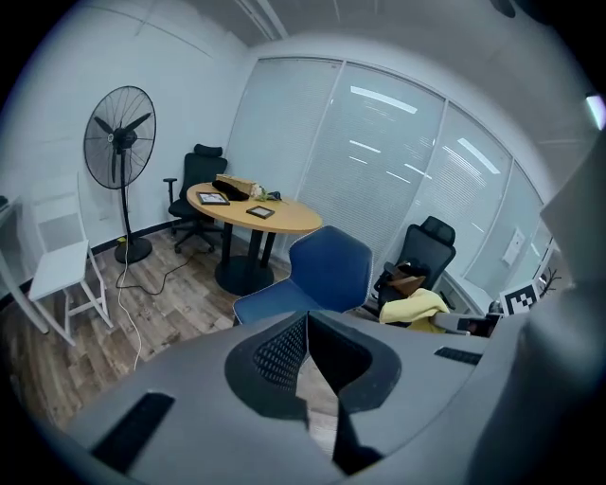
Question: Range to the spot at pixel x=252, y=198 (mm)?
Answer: 934 mm

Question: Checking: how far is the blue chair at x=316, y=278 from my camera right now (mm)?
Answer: 712 mm

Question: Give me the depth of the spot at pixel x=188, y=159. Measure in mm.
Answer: 1204 mm

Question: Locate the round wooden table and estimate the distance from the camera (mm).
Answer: x=253, y=210, 707 mm

